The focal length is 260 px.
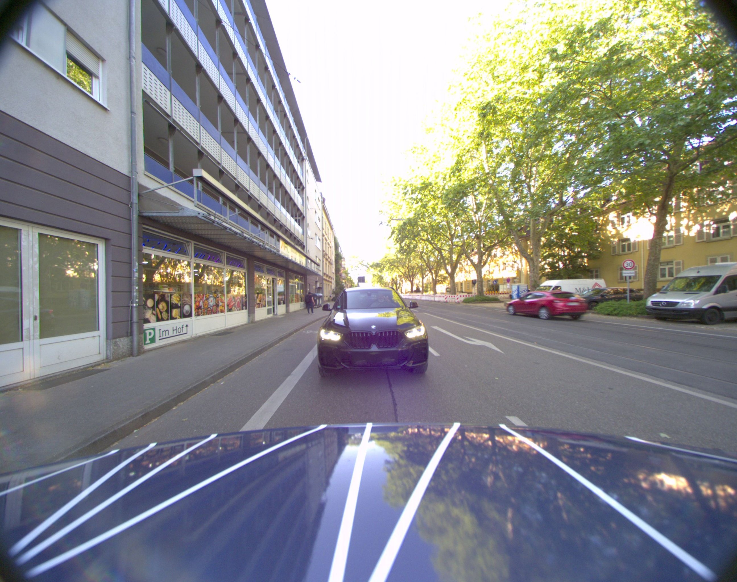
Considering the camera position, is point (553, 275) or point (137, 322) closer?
point (137, 322)

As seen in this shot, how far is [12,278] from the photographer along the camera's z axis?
150 inches

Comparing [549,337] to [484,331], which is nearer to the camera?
[549,337]

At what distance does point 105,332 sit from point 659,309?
64.3 feet

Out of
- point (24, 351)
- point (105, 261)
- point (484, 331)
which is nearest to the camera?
point (24, 351)

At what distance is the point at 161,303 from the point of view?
670cm

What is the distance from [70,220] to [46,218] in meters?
0.39

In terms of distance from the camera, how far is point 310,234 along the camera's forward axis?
88.8 feet

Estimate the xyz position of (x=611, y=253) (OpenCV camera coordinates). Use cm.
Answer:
(2673, -447, 2863)

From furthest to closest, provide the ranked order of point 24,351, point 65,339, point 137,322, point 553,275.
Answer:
point 553,275 > point 137,322 > point 65,339 > point 24,351

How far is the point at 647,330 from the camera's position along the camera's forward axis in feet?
32.3

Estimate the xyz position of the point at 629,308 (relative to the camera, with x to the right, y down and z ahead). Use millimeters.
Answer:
(14230, 812, 14208)

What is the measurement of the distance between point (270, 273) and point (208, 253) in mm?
7864

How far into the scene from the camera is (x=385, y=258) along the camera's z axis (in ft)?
248

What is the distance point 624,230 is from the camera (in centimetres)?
2721

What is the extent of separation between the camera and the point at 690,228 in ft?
71.4

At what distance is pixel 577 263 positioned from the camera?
3290cm

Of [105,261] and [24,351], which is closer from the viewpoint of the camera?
[24,351]

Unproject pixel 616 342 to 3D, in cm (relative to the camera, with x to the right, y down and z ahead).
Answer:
(727, 143, 765)

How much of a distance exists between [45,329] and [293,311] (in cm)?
1590

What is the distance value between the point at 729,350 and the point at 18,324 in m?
14.6

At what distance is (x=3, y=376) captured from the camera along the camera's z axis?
12.1 ft

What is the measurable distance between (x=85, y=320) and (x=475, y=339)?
9.76m
